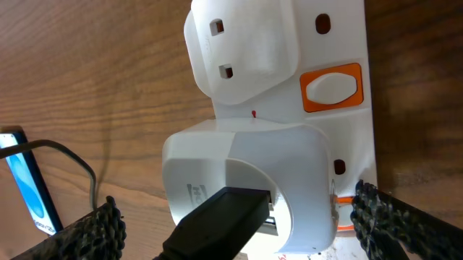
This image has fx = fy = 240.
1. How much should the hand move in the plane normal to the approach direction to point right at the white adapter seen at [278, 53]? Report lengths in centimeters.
Shift 1.8 cm to the right and 6.0 cm up.
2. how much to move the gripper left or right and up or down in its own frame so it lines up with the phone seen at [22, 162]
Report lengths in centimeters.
To line the gripper up with the phone seen at [22, 162] in its own frame, it should move 27.2 cm to the left and 9.5 cm down.
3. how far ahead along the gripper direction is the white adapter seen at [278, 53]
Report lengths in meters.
The white adapter seen at [278, 53]: 0.018 m.
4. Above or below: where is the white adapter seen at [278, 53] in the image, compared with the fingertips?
The white adapter seen at [278, 53] appears above the fingertips in the image.
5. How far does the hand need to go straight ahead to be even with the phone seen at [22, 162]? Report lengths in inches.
Around 7.3 in forward.
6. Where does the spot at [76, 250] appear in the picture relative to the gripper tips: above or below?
The spot at [76, 250] appears below the gripper tips in the picture.
